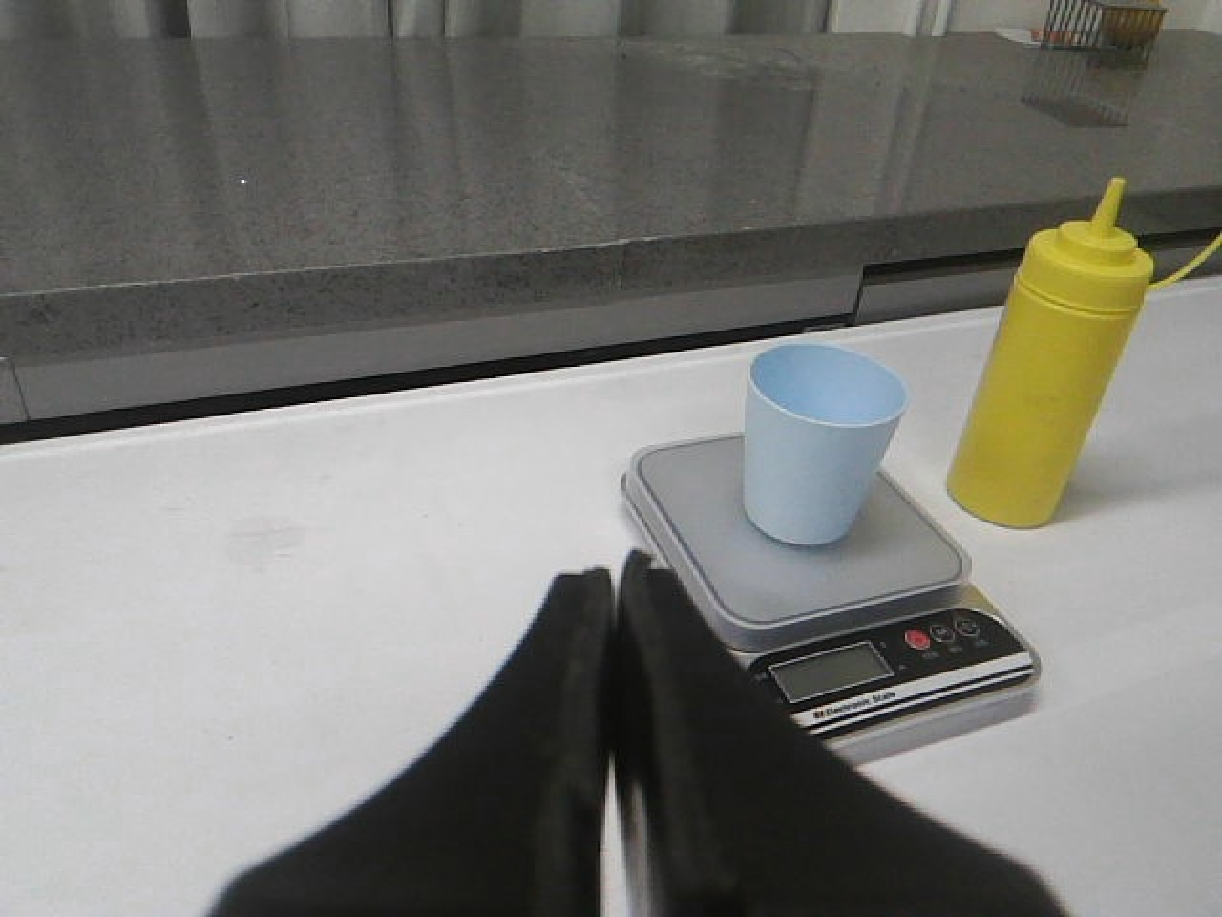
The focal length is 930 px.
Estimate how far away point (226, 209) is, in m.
0.631
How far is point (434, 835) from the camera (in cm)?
6.2
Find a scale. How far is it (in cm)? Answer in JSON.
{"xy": [867, 635], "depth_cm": 44.7}
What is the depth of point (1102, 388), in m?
0.507
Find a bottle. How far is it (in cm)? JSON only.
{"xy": [1079, 287], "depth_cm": 46.8}
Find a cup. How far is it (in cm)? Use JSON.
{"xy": [804, 428], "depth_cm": 42.3}
